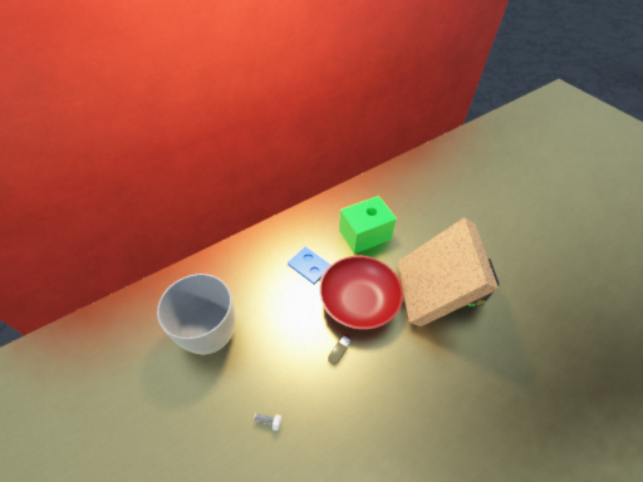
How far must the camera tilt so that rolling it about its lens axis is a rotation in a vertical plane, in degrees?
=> 53
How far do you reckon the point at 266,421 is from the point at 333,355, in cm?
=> 12.2
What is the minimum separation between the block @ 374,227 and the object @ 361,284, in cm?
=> 2.5
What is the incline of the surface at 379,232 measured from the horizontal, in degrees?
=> 89
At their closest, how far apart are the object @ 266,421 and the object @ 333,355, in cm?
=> 9.6
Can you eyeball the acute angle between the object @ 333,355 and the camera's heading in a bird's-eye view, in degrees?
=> 33
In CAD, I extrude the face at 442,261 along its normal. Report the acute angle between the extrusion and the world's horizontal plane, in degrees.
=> 35
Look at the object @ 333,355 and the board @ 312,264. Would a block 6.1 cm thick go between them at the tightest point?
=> Yes.
